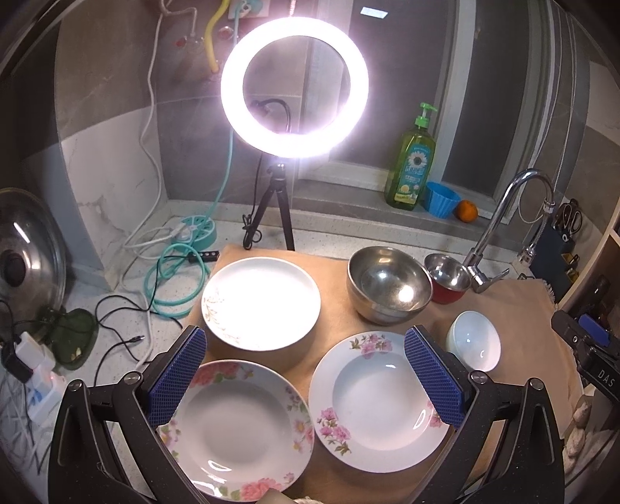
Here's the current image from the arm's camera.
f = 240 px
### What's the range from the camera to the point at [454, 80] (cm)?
Roughly 40.3 centimeters from the viewpoint.

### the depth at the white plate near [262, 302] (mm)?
Around 364 millimeters.

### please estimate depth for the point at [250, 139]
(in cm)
The point at [250, 139] sits about 33.7 centimeters away.

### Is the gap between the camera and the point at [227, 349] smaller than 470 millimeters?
yes

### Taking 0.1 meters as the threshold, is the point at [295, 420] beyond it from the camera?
yes

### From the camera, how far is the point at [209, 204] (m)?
About 0.567 meters.

